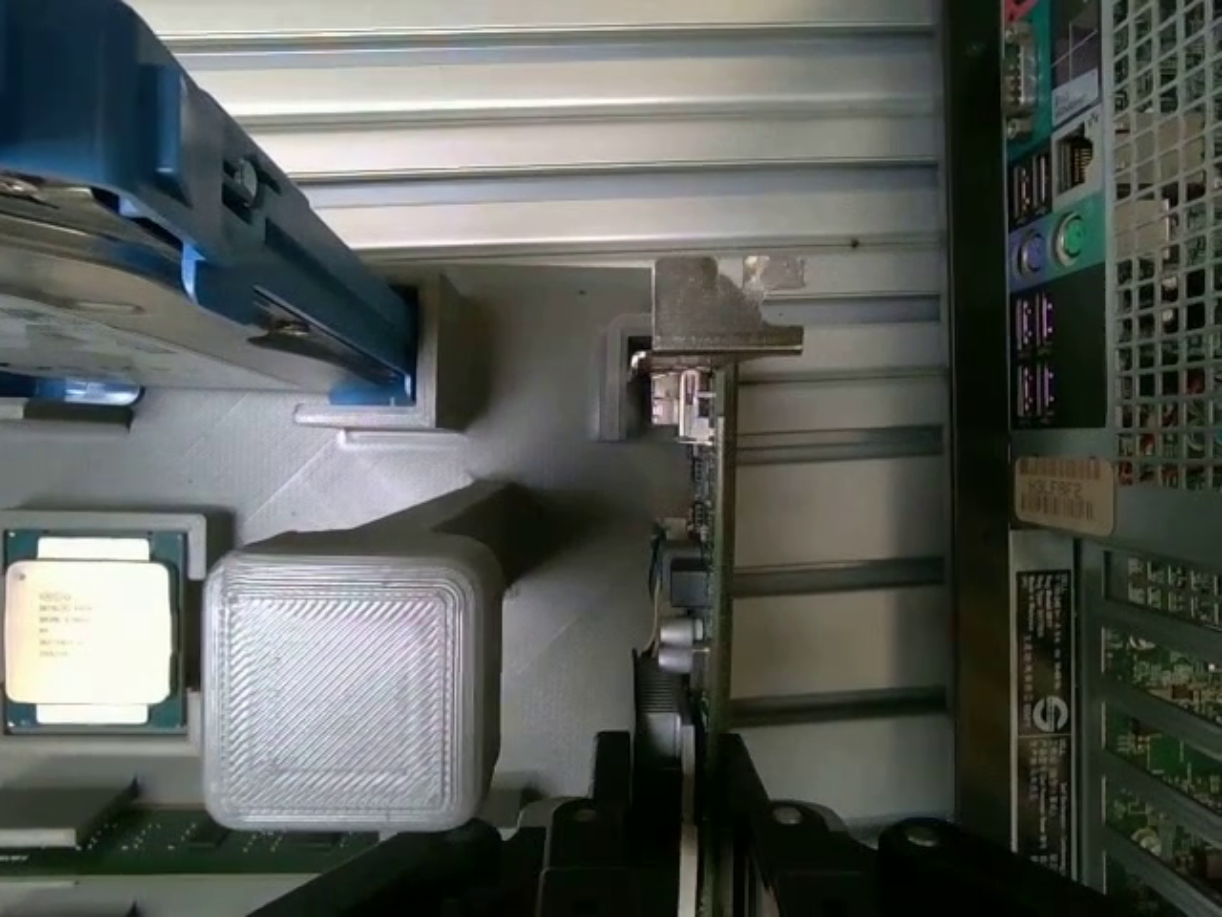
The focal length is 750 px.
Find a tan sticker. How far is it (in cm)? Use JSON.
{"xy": [1064, 501], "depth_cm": 18.3}
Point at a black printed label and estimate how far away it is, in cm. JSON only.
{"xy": [1049, 660], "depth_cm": 20.8}
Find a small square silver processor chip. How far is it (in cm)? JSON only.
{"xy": [86, 633], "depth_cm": 19.5}
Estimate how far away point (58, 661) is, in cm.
19.5
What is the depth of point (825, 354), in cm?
22.2
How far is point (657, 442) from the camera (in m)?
0.215
